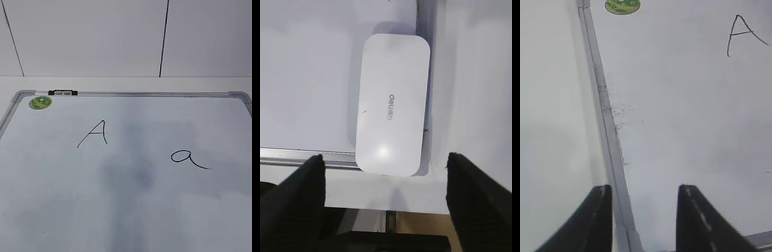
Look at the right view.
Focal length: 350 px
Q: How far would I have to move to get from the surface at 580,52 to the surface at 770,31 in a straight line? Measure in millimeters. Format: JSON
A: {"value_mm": 265}
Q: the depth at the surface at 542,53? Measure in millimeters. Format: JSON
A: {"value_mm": 464}
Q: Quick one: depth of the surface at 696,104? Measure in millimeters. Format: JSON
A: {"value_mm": 405}
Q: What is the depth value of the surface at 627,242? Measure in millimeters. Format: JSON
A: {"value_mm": 302}
